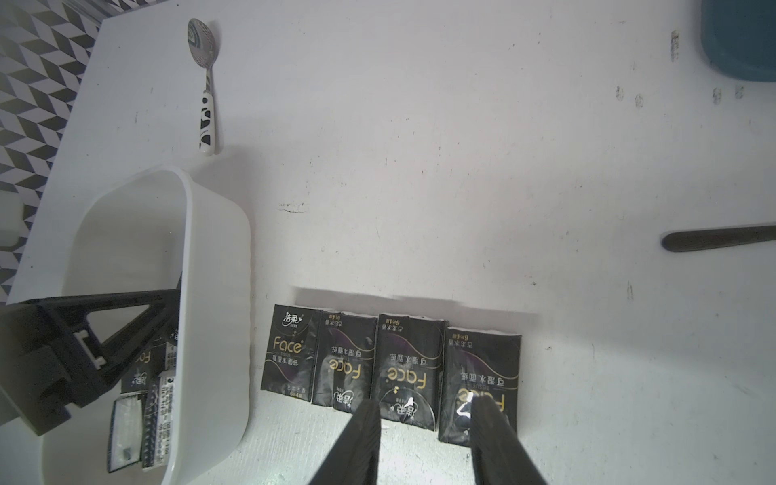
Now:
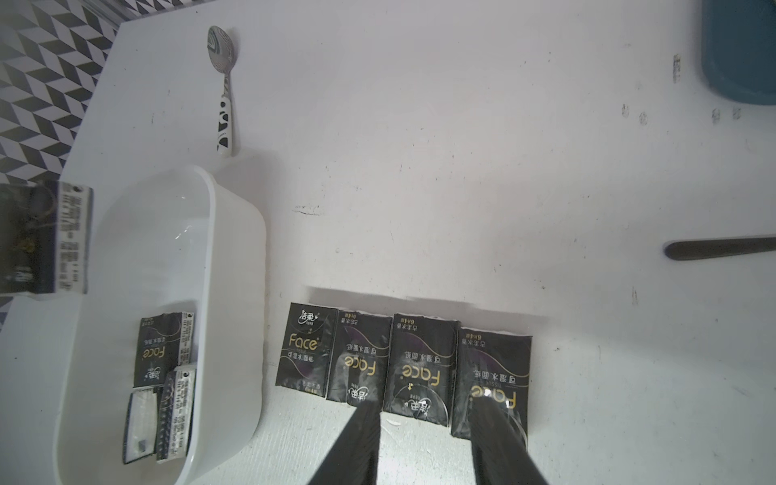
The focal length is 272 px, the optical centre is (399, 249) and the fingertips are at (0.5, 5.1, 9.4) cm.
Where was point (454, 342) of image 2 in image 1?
[440, 343]
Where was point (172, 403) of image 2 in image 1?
[157, 409]
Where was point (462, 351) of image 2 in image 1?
[449, 352]
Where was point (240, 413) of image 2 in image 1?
[227, 418]
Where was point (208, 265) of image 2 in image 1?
[185, 268]
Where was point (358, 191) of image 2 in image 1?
[343, 186]
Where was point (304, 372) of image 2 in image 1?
[289, 376]
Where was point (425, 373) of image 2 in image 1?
[411, 375]
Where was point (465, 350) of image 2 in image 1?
[452, 351]
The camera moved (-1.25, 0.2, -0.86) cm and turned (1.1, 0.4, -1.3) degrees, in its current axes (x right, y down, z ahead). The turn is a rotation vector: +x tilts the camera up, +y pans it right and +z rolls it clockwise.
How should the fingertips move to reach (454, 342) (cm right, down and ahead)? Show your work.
In image 1: (440, 343)
Lens distortion: small
With the camera's turn undone = (440, 343) rotated by (-1.1, -0.4, 1.3) degrees = (436, 350)
Parallax in x = 436 − 454 = -18 px
Pixels from centre = 436 − 399 = 37 px
Depth = (focal length × move right − pixels from centre × move ahead) / parallax = (272 × (-1.25) − 37 × (-0.86)) / (-18) = (-340 − (-31.82)) / (-18) = -308.18 / (-18) = 17.1 cm
Right of the camera ≈ 3.4 cm
Down from the camera ≈ 5.4 cm
Offset = (right, down, depth) − fingertips = (3.4, 5.4, 17.1) − (0.5, 5.1, 9.4) = (2.9, 0.3, 7.7) cm
Between the fingers? no
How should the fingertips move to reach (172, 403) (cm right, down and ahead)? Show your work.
In image 1: (157, 409)
Lens distortion: small
With the camera's turn undone = (157, 409) rotated by (-1.1, -0.4, 1.3) degrees = (147, 411)
Parallax in x = 147 − 172 = -25 px
Pixels from centre = 147 − 399 = -252 px
Depth = (focal length × move right − pixels from centre × move ahead) / parallax = (272 × (-1.25) − (-252) × (-0.86)) / (-25) = (-340 − 216.72) / (-25) = -556.72 / (-25) = 22.3 cm
Right of the camera ≈ -18.7 cm
Down from the camera ≈ 11.7 cm
Offset = (right, down, depth) − fingertips = (-18.7, 11.7, 22.3) − (0.5, 5.1, 9.4) = (-19.2, 6.6, 12.9) cm
Between the fingers? no
